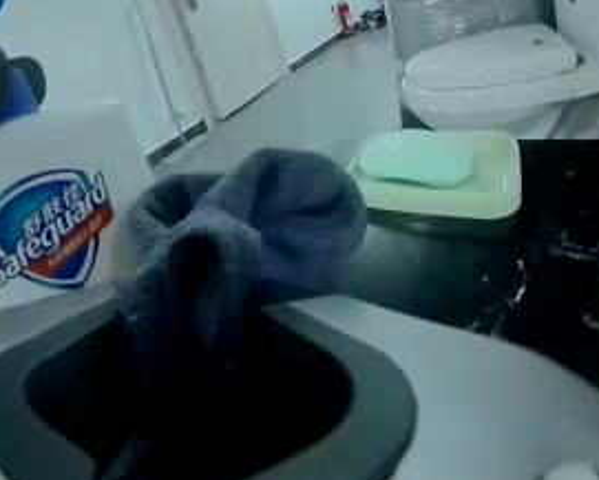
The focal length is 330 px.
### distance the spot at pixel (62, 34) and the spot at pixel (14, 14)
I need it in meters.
approximately 0.272 m

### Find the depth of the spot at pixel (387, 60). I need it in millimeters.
approximately 2377 mm

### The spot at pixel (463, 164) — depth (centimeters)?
approximately 23.7 cm

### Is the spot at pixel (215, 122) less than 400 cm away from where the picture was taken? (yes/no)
yes

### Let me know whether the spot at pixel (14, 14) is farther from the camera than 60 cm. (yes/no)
yes

